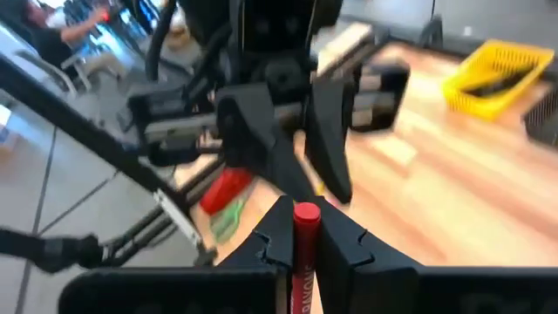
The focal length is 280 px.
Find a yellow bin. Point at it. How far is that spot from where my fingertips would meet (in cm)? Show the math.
Where the fingertips would meet: at (303, 207), depth ≈ 10.9 cm
Yellow bin: at (500, 58), depth ≈ 56.4 cm
Ahead = object depth − fingertip depth = 56.4 − 10.9 = 45.5 cm
Right of the fingertips ≈ 44.2 cm
Down from the fingertips ≈ -22.3 cm
Total distance = √(ahead² + right² + down²) = √(45.5² + 44.2² + (-22.3)²) = 67.2 cm
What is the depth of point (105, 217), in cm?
241.1
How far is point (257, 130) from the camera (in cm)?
15.7
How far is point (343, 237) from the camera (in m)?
0.07
